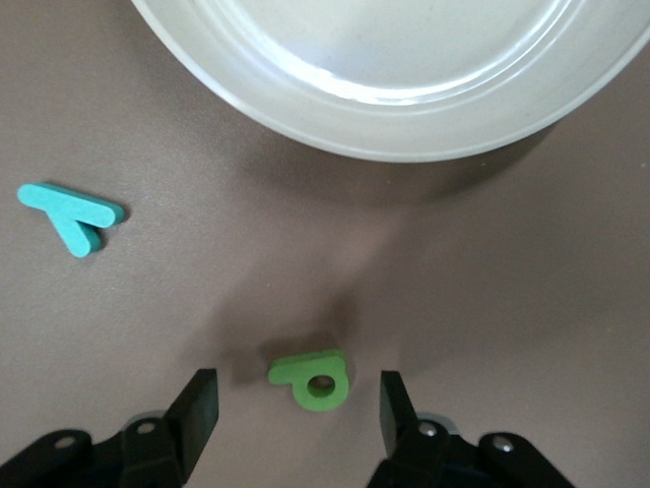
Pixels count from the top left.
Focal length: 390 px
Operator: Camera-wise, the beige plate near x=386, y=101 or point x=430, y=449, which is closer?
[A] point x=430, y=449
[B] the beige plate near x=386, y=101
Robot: A
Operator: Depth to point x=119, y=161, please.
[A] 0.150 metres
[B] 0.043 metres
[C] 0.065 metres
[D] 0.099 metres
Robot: A
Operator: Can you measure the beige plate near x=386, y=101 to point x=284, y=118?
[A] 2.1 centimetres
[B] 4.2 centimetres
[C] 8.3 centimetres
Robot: B
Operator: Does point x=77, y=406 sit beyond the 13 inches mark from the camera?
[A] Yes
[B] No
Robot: B
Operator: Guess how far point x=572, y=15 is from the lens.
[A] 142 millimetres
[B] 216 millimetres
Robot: A
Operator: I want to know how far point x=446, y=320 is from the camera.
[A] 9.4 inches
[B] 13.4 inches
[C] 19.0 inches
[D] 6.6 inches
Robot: D
